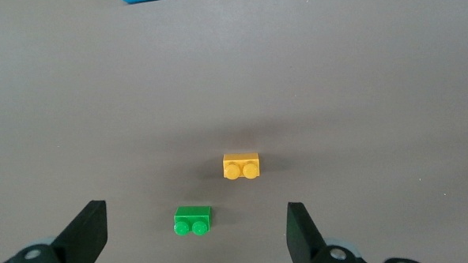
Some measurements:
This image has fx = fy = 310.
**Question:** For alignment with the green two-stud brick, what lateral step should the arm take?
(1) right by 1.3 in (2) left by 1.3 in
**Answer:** (2)

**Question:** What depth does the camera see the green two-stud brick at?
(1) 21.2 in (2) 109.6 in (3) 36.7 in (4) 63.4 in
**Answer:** (1)

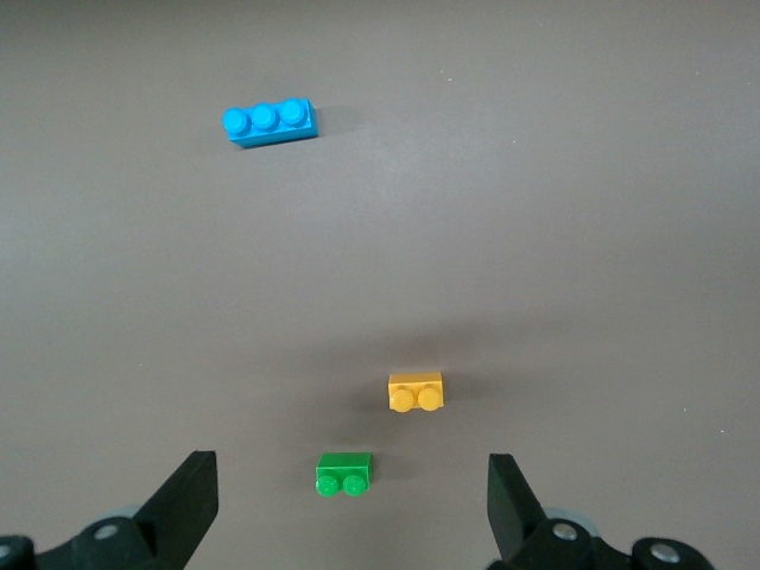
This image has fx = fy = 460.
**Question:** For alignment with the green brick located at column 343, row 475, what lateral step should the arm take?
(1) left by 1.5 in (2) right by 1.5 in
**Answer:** (1)

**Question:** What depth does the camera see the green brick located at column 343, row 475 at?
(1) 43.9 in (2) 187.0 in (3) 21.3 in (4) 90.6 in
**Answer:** (3)

